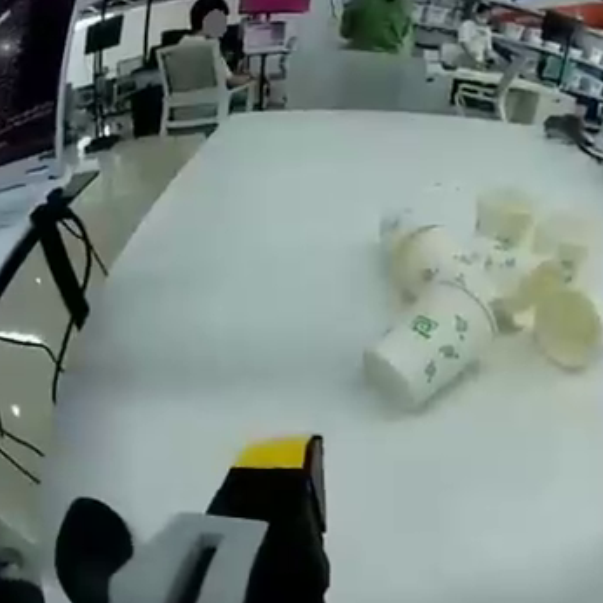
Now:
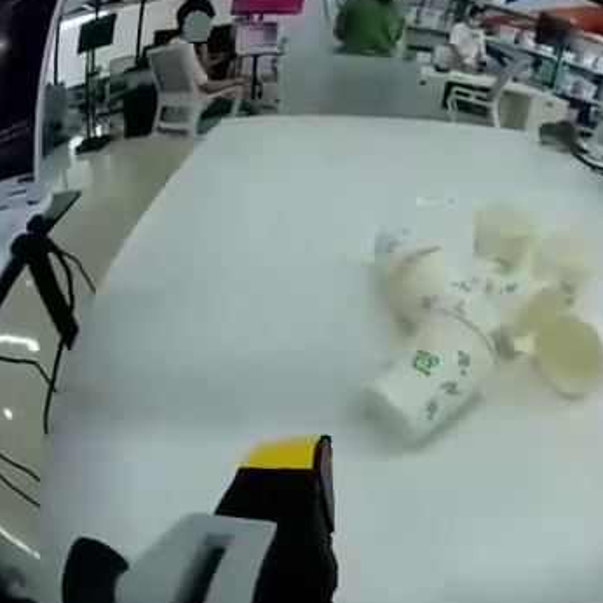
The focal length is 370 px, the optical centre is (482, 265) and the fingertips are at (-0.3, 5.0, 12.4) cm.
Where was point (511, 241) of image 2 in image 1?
[512, 219]
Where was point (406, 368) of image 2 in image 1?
[406, 332]
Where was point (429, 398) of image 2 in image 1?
[428, 360]
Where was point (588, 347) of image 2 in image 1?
[586, 321]
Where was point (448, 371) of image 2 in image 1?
[447, 336]
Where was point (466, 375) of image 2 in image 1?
[464, 340]
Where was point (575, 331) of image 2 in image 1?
[574, 306]
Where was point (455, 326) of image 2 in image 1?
[455, 295]
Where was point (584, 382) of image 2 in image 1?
[582, 355]
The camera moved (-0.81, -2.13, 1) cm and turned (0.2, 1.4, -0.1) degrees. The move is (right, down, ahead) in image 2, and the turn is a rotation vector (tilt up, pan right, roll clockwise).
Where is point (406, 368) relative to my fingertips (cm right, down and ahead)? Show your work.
In image 1: (406, 332)
Lens distortion: too large to triangulate
Depth ≈ 23.3 cm
Right of the camera ≈ -5.0 cm
Down from the camera ≈ 6.8 cm
From the fingertips = (right, down, depth) − fingertips = (-5.0, 6.8, 23.3) − (-0.3, 5.0, 12.4) = (-4.7, 1.8, 10.9) cm
If I closed now, would that point be between the fingertips? no
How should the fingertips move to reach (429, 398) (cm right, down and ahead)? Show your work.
In image 1: (428, 360)
Lens distortion: too large to triangulate
Depth ≈ 22.6 cm
Right of the camera ≈ -3.4 cm
Down from the camera ≈ 8.5 cm
From the fingertips = (right, down, depth) − fingertips = (-3.4, 8.5, 22.6) − (-0.3, 5.0, 12.4) = (-3.1, 3.5, 10.2) cm
If I closed now, would that point be between the fingertips? no
